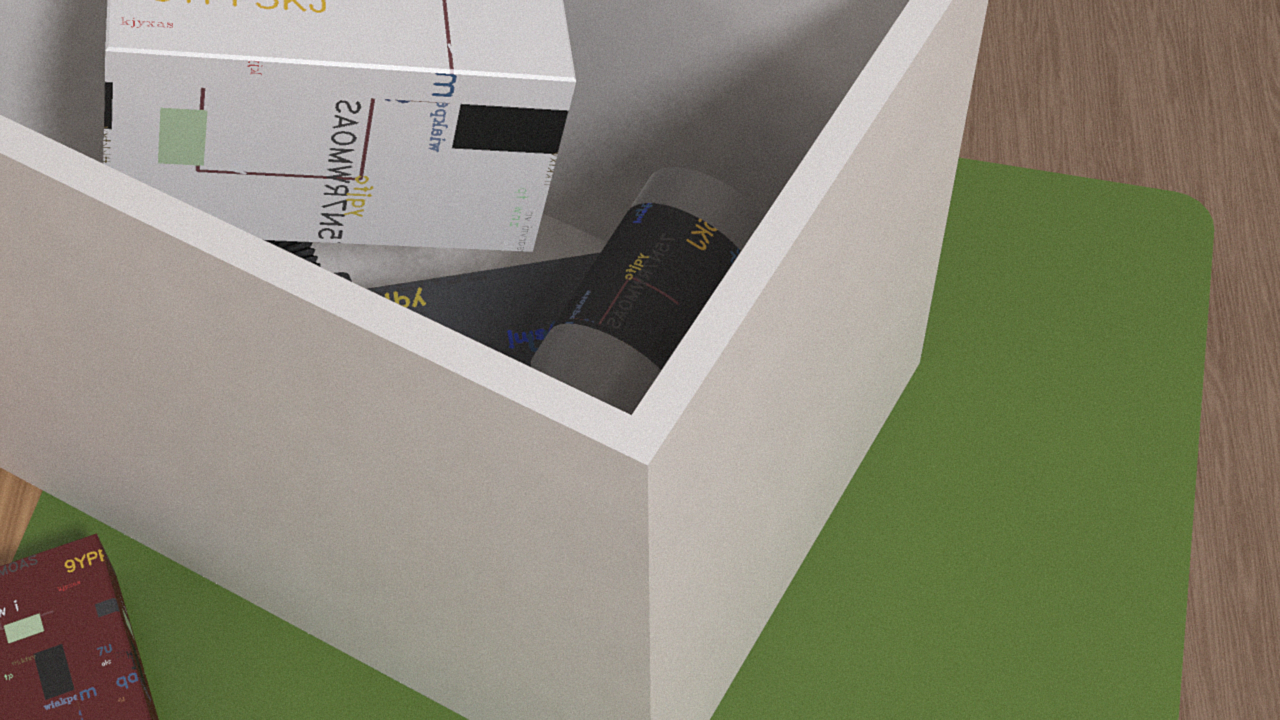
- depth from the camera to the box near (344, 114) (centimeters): 58.2
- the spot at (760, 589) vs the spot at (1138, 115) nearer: spot at (760, 589)
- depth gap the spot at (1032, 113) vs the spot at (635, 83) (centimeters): 130.8
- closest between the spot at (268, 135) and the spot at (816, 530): spot at (268, 135)
